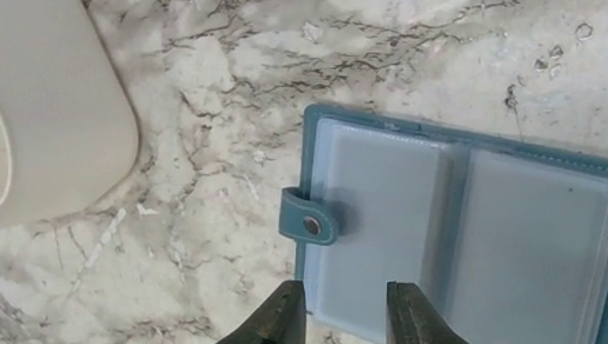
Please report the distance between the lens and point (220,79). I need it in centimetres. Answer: Somewhere near 31.9 cm.
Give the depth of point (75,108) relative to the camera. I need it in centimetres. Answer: It's roughly 32.8 cm from the lens.
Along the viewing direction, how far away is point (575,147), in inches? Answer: 8.5 in, roughly.
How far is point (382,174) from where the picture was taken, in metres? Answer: 0.260 m from the camera.
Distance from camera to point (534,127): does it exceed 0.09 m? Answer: Yes
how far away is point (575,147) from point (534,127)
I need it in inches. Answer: About 0.7 in.
